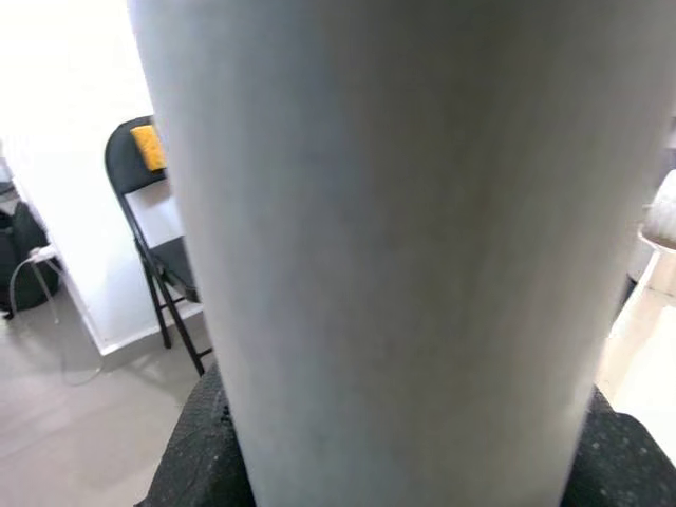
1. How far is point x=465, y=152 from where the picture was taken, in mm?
40 mm.
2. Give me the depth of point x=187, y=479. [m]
0.061 m.
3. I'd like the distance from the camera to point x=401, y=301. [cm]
4.6 cm.
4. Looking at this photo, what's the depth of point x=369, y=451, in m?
0.056 m.
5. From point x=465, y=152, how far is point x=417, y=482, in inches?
1.7 in.
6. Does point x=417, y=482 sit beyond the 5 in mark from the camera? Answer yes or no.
No.
